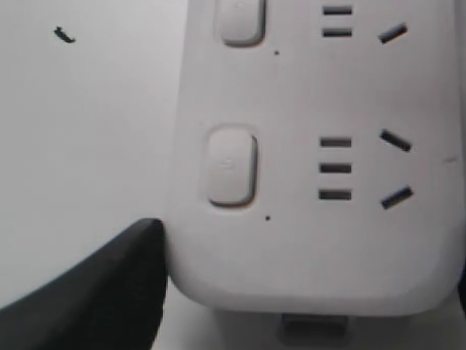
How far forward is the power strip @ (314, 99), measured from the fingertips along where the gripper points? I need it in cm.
1.5 cm
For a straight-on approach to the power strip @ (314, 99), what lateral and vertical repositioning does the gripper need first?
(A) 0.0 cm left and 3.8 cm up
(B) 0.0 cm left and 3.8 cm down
A
